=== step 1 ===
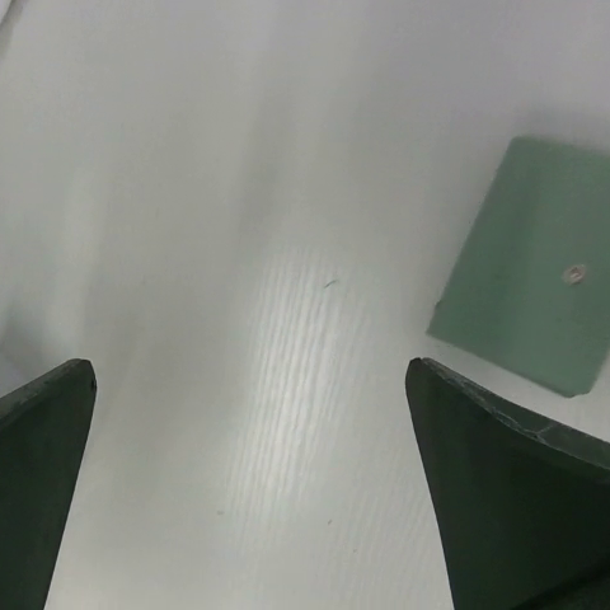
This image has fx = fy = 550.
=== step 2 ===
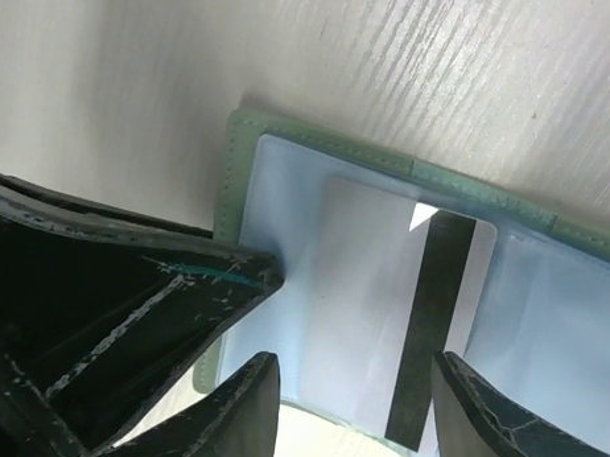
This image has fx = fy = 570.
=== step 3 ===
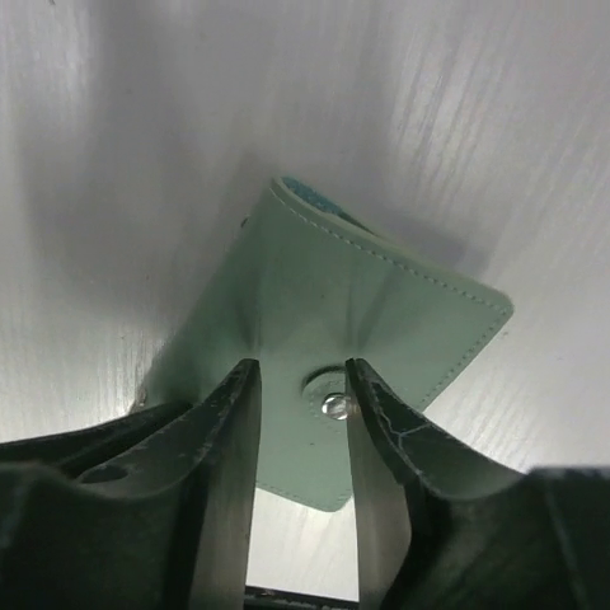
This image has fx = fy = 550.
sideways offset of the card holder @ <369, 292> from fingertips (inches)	right: 0.7
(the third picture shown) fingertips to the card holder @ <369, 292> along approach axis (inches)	0.5
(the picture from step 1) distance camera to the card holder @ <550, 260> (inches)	10.0
